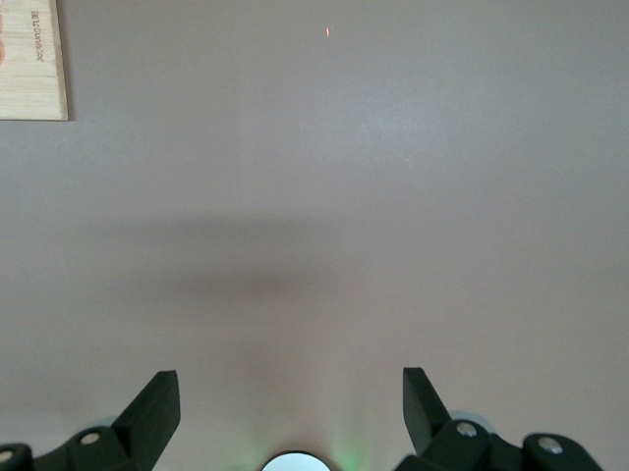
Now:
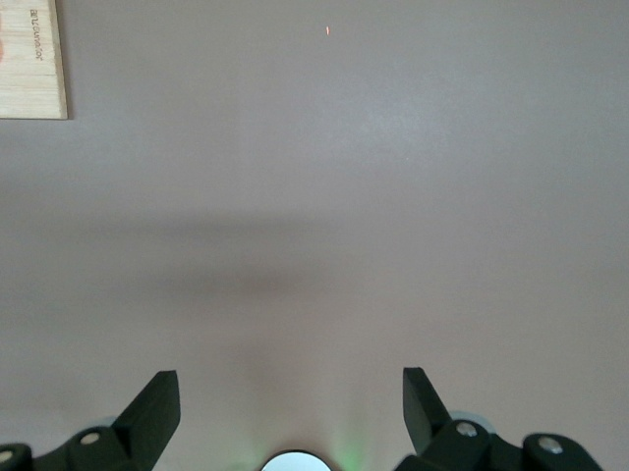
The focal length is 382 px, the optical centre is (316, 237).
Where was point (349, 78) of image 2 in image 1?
[349, 80]
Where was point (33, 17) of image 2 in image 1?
[35, 18]
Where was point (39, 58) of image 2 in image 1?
[40, 59]
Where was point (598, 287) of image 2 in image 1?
[597, 288]
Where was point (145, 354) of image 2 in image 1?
[146, 355]
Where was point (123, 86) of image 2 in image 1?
[124, 88]
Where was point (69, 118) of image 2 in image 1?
[70, 119]
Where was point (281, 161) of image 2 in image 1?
[281, 162]
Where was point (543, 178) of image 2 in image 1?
[542, 179]
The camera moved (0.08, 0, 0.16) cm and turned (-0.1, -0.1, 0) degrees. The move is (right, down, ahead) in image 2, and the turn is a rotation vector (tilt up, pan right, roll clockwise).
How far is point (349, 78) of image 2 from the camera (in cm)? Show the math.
Match in image 1: (349, 80)
Lens distortion: small
With the camera's turn undone = (349, 80) rotated by (0.1, 0.1, 0) degrees = (350, 79)
Parallax in x = 350 - 349 = 1 px, too small to triangulate
Depth ~ 58.3 cm
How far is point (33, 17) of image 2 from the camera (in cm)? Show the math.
Match in image 1: (35, 18)
Lens distortion: small
With the camera's turn undone = (35, 18) rotated by (0.1, 0.1, 0) degrees = (36, 17)
Parallax in x = 36 - 33 = 3 px, too small to triangulate
Depth ~ 56.2 cm
